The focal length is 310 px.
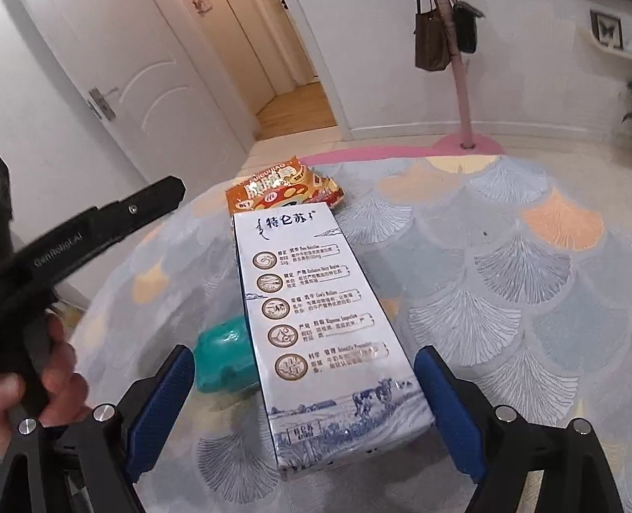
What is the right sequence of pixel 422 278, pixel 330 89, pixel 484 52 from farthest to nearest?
pixel 330 89, pixel 484 52, pixel 422 278

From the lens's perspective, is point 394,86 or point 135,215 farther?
point 394,86

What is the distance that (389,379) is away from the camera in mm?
99

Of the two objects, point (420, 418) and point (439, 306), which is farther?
point (439, 306)

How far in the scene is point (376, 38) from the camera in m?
1.162

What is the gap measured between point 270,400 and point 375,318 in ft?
0.168

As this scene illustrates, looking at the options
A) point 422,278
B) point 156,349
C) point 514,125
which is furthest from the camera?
point 514,125

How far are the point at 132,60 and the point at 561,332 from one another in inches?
70.85

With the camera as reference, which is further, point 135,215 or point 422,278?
point 422,278

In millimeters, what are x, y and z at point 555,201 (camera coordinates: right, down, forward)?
(158, -38, 153)

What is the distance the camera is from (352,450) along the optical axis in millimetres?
83

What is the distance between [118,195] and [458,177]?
1.479 metres

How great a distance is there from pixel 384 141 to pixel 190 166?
43.21 inches

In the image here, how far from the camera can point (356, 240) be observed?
199 millimetres

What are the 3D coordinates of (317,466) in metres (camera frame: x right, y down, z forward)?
(0.001, 0.068, 0.082)

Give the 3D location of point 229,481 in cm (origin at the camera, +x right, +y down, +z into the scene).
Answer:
(-4.7, 12.3, 12.9)

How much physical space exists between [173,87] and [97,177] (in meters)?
0.700

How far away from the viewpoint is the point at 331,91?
4.904 ft

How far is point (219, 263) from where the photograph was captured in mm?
240

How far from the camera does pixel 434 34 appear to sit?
83.6 cm

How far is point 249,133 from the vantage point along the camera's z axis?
215.6cm

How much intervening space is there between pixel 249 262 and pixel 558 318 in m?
0.159

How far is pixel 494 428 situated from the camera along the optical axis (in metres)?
0.066
